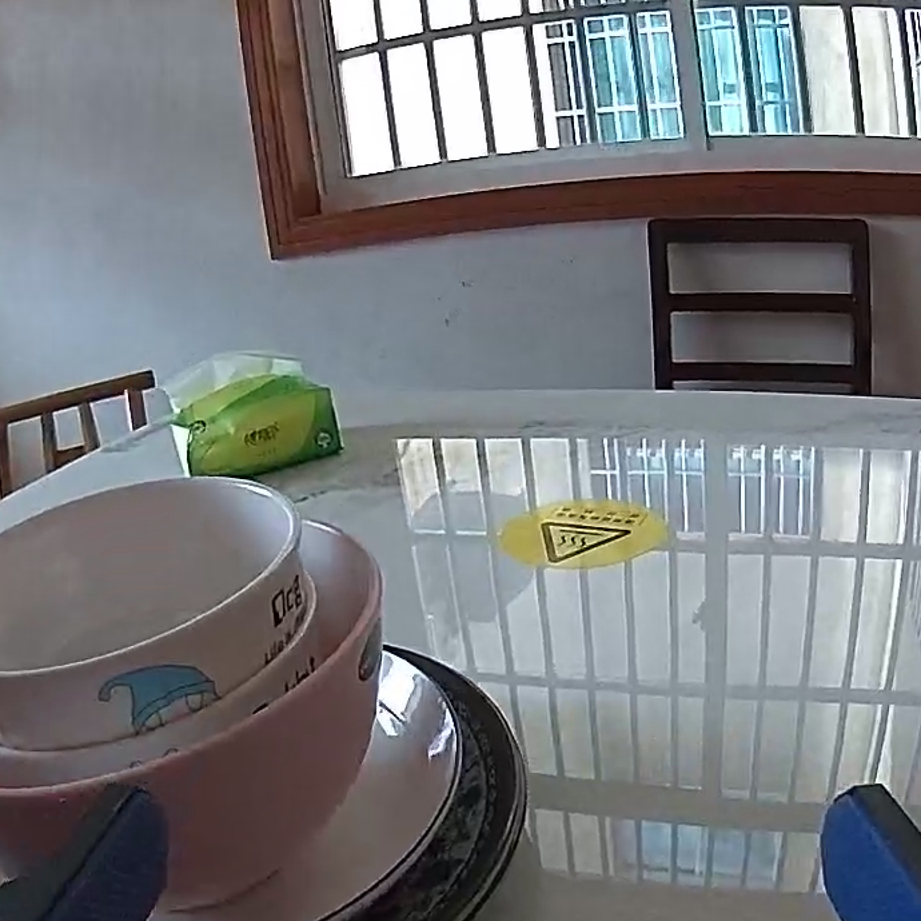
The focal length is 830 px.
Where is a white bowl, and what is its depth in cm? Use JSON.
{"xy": [114, 611], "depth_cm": 23.0}
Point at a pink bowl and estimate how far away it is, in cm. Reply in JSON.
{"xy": [247, 793], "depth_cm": 17.4}
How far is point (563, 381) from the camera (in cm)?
135.4
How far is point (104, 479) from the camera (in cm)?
72.5
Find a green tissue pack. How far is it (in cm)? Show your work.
Position in the image: (247, 414)
Edges: (173, 430), (329, 392)
Span in the image = sqrt((329 - 173)^2 + (430 - 392)^2) = 161 px
Real span: about 13.4 cm
Distance from the camera = focal length * real span / span in the image = 830 * 13.4 / 161 = 69.1 cm
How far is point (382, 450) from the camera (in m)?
0.679
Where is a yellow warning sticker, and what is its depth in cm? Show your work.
Position in the image: (574, 534)
Edges: (499, 534), (668, 534)
Span in the image = 668 - 499 = 169 px
Real span: about 10.0 cm
Distance from the camera = focal length * real span / span in the image = 830 * 10.0 / 169 = 49.1 cm
